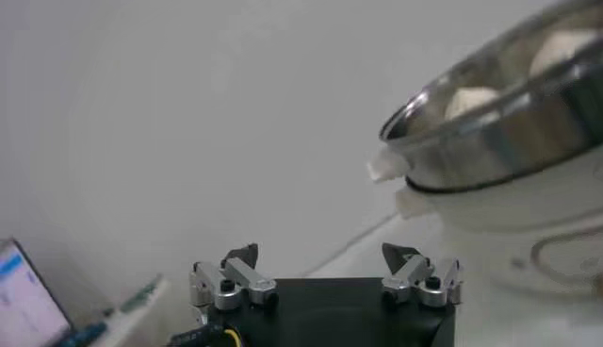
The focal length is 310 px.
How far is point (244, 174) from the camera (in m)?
0.693
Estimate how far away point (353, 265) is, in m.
0.631
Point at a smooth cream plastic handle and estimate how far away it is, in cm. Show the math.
Pixel: (388, 166)
Endpoints: (373, 181), (399, 155)
Apparent size = √((399 - 373)² + (181 - 155)²) = 37 px
True size ≈ 4.2 cm
Distance = focal length · true size / apparent size = 310 · 4.2 / 37 = 35.2 cm
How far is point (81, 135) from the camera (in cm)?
67.7
